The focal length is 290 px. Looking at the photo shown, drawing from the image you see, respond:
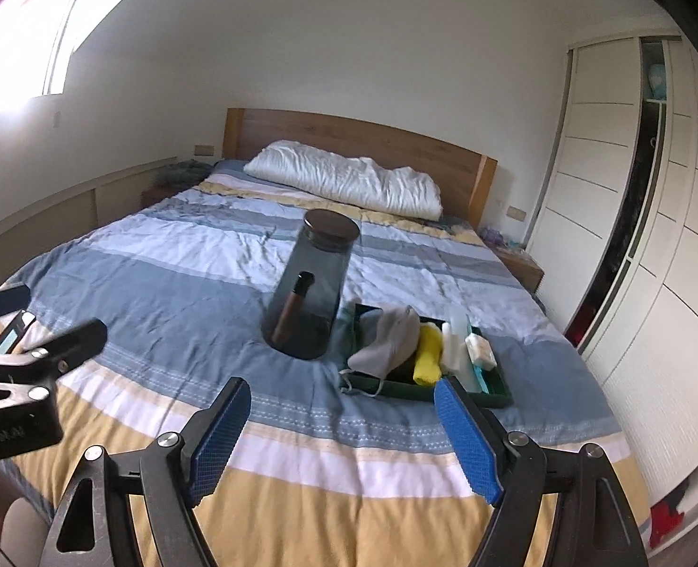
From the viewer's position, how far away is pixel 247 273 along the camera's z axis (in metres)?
0.71

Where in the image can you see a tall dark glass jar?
(312, 291)

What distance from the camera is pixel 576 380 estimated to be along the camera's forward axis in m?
0.56

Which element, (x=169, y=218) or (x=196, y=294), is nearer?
(x=196, y=294)

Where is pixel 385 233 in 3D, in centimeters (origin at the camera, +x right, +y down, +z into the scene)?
(15.8, -22.0, 126.8)

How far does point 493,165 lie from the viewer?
5.614 feet

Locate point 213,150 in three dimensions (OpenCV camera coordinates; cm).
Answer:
(-99.2, -100.6, 186.1)

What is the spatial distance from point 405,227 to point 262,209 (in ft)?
2.24

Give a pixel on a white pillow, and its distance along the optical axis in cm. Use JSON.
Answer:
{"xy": [348, 177], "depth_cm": 145.9}

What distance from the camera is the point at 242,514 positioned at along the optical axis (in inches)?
9.32

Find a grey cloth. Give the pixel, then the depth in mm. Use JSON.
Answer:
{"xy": [385, 346], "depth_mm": 462}

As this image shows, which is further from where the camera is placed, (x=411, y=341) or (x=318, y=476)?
(x=411, y=341)

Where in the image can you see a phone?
(12,334)

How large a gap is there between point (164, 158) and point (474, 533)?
8.182ft

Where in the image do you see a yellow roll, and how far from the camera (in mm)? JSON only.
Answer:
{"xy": [428, 363], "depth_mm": 460}

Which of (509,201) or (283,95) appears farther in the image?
(509,201)

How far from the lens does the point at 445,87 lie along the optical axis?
1599mm

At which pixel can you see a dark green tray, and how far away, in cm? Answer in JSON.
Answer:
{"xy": [414, 393], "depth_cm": 45.0}

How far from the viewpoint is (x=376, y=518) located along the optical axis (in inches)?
10.51

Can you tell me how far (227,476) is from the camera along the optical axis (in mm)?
274

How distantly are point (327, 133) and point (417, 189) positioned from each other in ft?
2.44

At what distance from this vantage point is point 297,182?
1476 millimetres

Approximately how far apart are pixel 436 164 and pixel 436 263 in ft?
3.48
